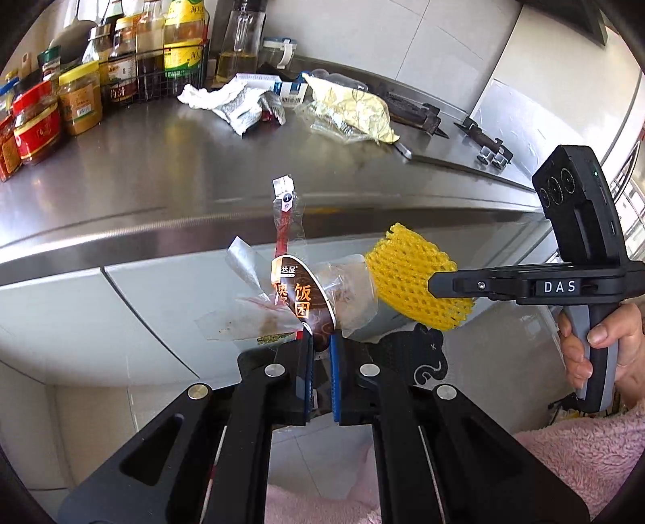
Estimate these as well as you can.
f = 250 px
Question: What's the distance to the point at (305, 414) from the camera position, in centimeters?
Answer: 6.5 centimeters

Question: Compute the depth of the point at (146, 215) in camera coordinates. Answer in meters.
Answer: 0.152 meters

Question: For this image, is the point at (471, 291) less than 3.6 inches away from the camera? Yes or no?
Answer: no

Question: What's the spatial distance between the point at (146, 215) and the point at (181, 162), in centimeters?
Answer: 7.4 centimeters

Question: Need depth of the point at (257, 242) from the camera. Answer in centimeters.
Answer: 20.5 centimeters

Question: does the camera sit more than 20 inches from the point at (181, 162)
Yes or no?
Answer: no

